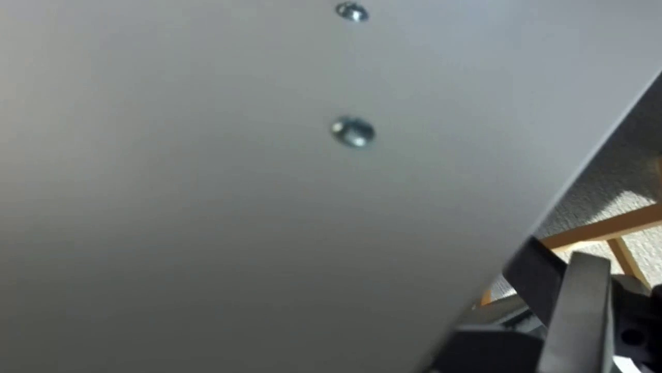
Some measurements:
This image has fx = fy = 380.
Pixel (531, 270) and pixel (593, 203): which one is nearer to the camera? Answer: pixel (531, 270)
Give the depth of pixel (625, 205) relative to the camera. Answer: 1211 millimeters
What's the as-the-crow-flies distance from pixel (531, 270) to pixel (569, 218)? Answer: 1447 millimeters
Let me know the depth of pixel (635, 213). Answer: 1087 millimeters
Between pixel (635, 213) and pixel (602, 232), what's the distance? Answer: 100 millimeters
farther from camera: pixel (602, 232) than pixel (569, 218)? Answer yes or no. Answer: no
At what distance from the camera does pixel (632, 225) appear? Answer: 1077 millimeters
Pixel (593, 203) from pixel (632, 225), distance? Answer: 212 millimeters
